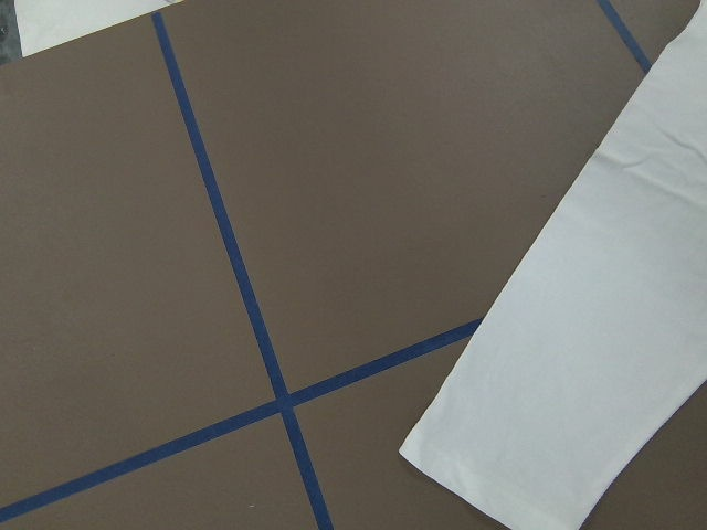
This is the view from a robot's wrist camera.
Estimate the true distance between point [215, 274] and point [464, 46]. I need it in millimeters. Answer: Around 304 millimeters.
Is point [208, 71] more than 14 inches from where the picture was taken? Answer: yes
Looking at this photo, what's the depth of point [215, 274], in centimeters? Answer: About 42.0 centimeters.
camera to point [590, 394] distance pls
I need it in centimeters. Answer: Point [590, 394] sits about 38.0 centimeters away.
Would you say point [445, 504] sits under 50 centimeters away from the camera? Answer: yes
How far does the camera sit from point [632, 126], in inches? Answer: Approximately 17.4 inches.
